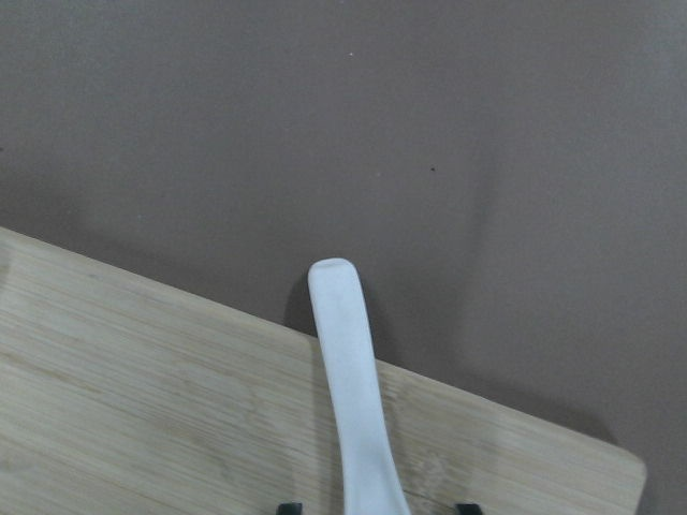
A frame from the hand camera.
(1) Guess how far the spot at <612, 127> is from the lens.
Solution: 17.9 cm
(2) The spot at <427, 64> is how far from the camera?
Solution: 18.5 cm
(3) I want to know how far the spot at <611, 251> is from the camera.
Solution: 17.5 cm
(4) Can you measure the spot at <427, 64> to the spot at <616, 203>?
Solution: 8.4 cm
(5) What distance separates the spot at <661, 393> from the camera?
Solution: 16.9 cm
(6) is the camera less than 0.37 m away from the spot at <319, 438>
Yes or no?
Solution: yes
